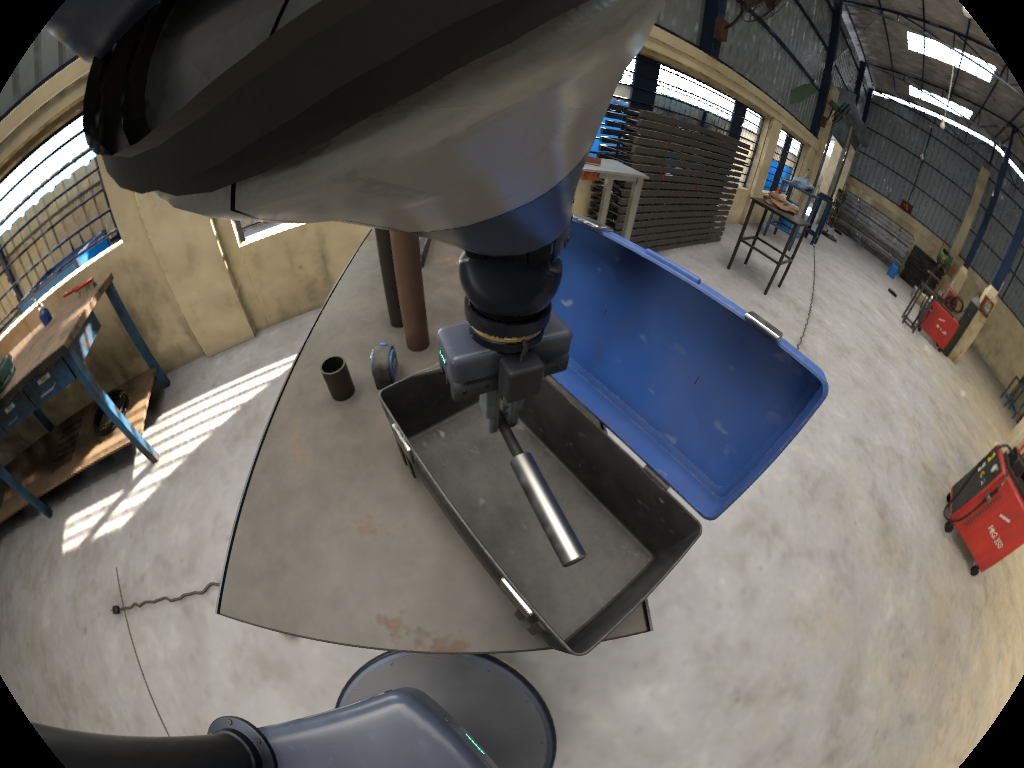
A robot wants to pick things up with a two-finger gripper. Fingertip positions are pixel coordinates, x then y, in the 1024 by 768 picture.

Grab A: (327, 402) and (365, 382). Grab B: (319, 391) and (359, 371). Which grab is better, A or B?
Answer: B

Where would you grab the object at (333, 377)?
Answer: [[322, 392], [358, 372]]

